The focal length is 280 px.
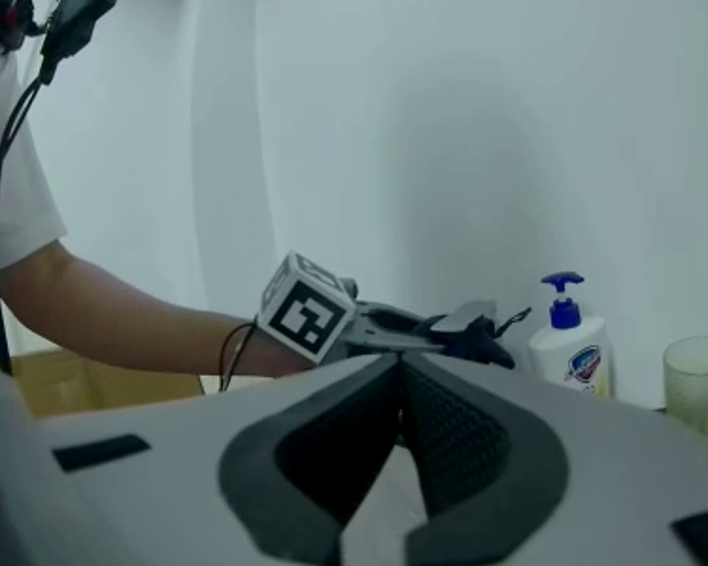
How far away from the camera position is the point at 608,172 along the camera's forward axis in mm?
238

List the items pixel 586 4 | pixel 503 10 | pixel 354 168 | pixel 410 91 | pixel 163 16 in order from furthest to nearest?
pixel 163 16 → pixel 354 168 → pixel 410 91 → pixel 503 10 → pixel 586 4

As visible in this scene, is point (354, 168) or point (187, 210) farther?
point (187, 210)

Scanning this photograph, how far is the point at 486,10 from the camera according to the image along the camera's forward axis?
0.885ft

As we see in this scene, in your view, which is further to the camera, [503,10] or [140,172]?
[140,172]

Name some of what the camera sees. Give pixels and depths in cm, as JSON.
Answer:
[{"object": "cloth", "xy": [467, 323], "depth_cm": 29.7}]

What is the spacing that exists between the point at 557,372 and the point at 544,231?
179mm

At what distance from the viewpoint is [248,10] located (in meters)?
0.700

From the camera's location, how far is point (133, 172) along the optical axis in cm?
84.3

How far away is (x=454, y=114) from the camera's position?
0.357 metres

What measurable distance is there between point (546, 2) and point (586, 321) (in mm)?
425

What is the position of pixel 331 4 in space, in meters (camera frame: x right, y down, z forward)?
(-0.080, -0.645, 0.476)

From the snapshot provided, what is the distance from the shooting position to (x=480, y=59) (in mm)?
303

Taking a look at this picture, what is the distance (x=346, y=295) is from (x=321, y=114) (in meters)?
0.483

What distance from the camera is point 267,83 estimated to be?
2.298 ft

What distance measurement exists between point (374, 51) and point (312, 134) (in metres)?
0.235

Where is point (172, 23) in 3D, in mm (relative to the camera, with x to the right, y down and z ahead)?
(-862, -1065, 838)

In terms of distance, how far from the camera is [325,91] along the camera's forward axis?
21.15 inches
